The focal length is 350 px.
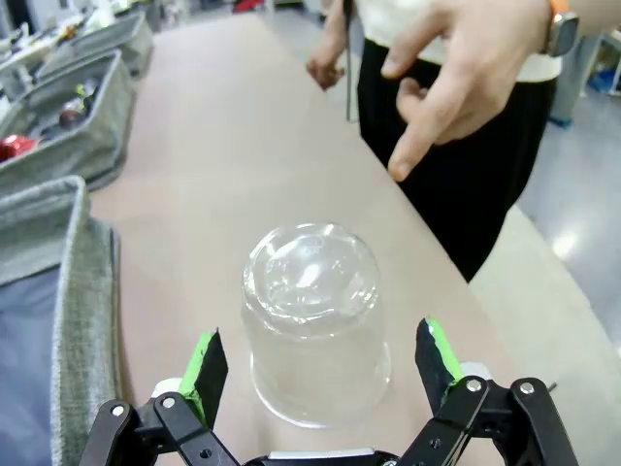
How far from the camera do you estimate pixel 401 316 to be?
246mm

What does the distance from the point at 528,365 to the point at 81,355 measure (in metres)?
1.24

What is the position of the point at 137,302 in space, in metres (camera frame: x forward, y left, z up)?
(0.260, 0.138, -0.049)

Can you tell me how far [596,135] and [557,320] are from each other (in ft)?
5.98

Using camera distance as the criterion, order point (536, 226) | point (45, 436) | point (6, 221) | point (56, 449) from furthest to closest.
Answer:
point (536, 226) > point (6, 221) > point (45, 436) > point (56, 449)

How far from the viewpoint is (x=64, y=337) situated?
159mm

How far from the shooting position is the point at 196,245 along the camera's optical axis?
0.30 m

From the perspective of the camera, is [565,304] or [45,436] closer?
[45,436]

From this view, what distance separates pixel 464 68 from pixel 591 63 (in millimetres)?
2410

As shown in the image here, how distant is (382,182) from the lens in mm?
344

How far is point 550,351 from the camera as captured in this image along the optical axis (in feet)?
3.27

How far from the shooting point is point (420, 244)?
11.41 inches

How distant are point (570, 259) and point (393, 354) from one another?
4.869ft

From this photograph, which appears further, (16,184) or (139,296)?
(16,184)

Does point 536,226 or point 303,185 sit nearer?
point 303,185

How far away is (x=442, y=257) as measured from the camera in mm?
279

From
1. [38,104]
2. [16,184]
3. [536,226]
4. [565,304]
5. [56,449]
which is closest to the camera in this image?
[56,449]

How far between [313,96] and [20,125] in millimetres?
505

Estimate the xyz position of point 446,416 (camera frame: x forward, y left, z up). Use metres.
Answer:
(0.081, -0.036, -0.046)

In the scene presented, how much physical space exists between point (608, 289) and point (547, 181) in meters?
0.70

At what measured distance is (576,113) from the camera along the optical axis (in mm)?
2111

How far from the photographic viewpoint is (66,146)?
30.8 cm

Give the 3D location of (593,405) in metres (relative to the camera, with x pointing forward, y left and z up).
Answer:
(0.833, -0.980, -0.565)
